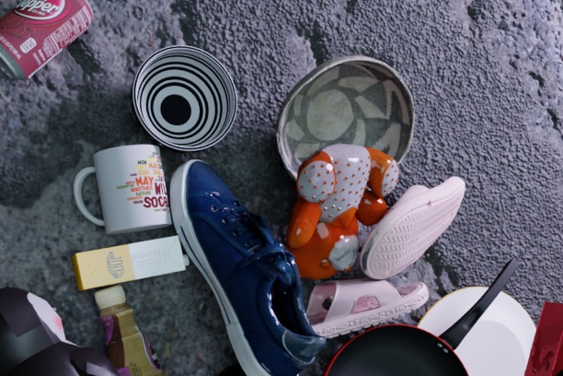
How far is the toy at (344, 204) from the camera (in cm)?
100.5
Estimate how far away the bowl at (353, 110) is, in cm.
104.2
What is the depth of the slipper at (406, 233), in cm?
106.3
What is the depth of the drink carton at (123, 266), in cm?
96.9
